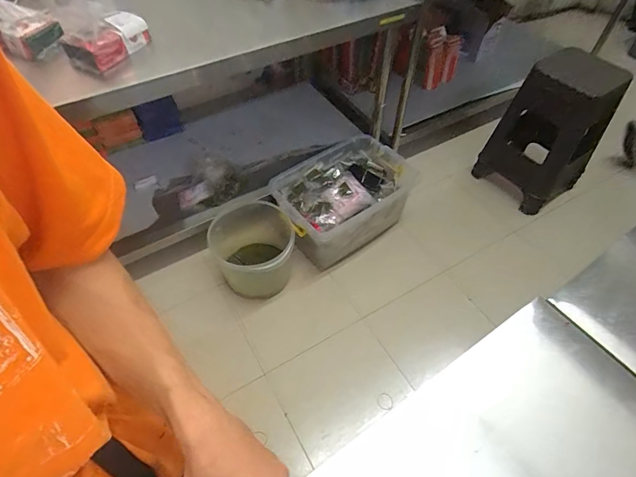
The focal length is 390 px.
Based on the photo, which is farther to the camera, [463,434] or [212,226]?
[212,226]

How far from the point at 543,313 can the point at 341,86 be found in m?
1.809

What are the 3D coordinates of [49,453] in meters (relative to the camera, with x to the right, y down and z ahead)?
(-0.167, 0.134, 0.245)

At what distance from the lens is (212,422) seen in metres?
0.334

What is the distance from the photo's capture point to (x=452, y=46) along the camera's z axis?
6.045 feet

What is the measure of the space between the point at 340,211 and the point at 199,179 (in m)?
0.586

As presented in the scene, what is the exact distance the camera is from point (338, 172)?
1596 mm

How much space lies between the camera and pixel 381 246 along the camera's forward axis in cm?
162.6

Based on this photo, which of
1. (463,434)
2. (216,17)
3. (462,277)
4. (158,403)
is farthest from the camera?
(462,277)

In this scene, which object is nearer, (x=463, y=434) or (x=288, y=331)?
(x=463, y=434)

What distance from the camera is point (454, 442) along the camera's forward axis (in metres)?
0.486

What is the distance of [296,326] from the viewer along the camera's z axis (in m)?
1.475

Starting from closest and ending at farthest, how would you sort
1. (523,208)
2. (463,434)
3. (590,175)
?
(463,434) → (523,208) → (590,175)

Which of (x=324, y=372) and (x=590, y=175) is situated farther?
(x=590, y=175)

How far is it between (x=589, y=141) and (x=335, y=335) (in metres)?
1.308

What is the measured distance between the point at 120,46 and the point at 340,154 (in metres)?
0.911

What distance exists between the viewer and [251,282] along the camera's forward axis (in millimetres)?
1521

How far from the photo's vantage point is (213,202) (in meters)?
1.501

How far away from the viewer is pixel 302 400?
1363 mm

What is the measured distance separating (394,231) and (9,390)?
1505 mm

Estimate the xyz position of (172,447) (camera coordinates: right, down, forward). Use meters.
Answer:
(-0.161, 0.232, 0.438)

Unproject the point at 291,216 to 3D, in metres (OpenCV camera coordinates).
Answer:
(-0.099, -0.080, 1.444)

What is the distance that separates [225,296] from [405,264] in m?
0.719
